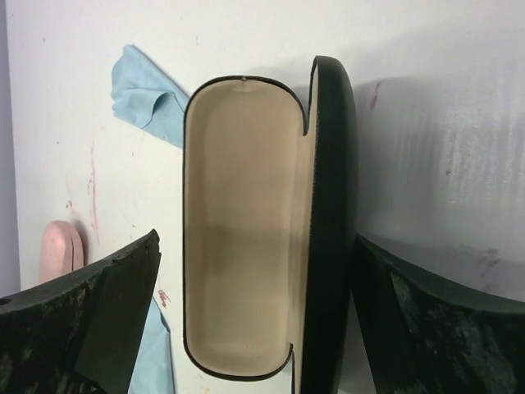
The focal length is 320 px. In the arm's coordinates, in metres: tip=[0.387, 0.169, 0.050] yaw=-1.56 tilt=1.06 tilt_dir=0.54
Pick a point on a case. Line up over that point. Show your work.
Case: pixel (271, 192)
Going straight down, the gripper lands at: (257, 240)
Offset right in the image ≈ 0.005 m
Offset up in the image ≈ 0.023 m
Image right, in the arm's axes = (cos(yaw), sin(yaw)) = (cos(-1.56), sin(-1.56)) = (0.011, -1.000)
Image up, in the arm's axes = (-sin(yaw), cos(yaw)) = (1.000, 0.011)
Move = offset right × image right + offset up × image up = 0.005 × (0.011, -1.000) + 0.023 × (1.000, 0.011) = (0.023, -0.005) m
New position = tip + move = (0.387, 0.169) + (0.023, -0.005) = (0.410, 0.164) m
Length of the move = √(0.023² + (-0.005)²) = 0.024 m
Lined up before the move (within 0.02 m)? 0.024 ≥ 0.02, so no
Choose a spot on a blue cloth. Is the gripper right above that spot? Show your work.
Blue cloth: pixel (148, 98)
Going straight down, the gripper lands at: (257, 240)
Offset right in the image ≈ -0.134 m
Offset up in the image ≈ 0.097 m
Image right, in the arm's axes = (cos(yaw), sin(yaw)) = (cos(-1.56), sin(-1.56)) = (0.011, -1.000)
Image up, in the arm's axes = (-sin(yaw), cos(yaw)) = (1.000, 0.011)
Move = offset right × image right + offset up × image up = -0.134 × (0.011, -1.000) + 0.097 × (1.000, 0.011) = (0.096, 0.135) m
New position = tip + move = (0.387, 0.169) + (0.096, 0.135) = (0.483, 0.304) m
Length of the move = √(0.096² + 0.135²) = 0.166 m
Lined up (within 0.02 m)? 0.166 ≥ 0.02, so no
